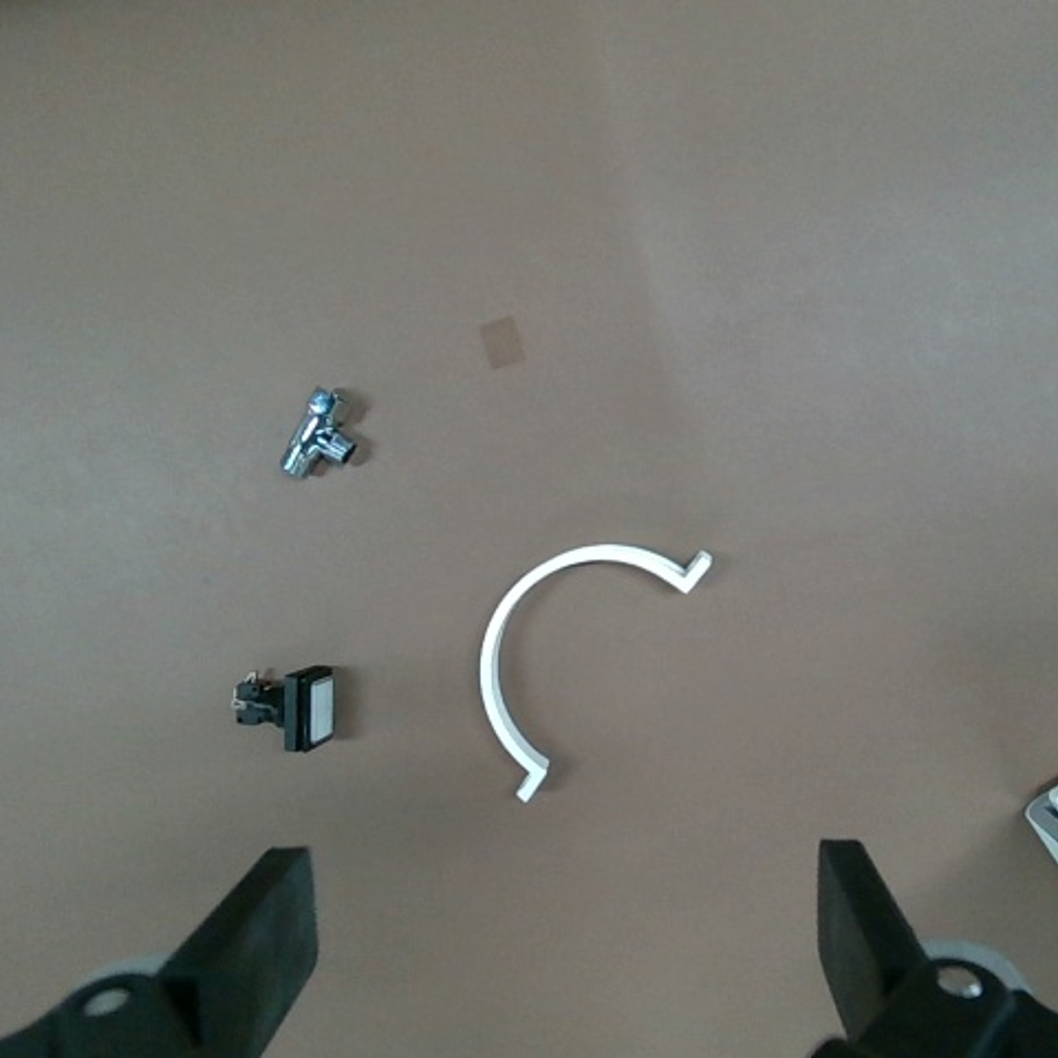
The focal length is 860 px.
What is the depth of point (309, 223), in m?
0.550
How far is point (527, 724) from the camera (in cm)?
56.9
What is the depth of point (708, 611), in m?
0.561
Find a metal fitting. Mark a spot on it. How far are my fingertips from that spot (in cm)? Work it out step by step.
Where the fingertips would meet: pixel (570, 861), depth: about 16.4 cm
Metal fitting: pixel (316, 441), depth: about 54.7 cm
Ahead = object depth - fingertip depth = 54.7 - 16.4 = 38.3 cm
Right of the fingertips: about -18.7 cm
Down from the fingertips: about -12.4 cm
Total distance = sqrt(ahead^2 + right^2 + down^2) = sqrt(38.3^2 + (-18.7)^2 + (-12.4)^2) = 44.4 cm
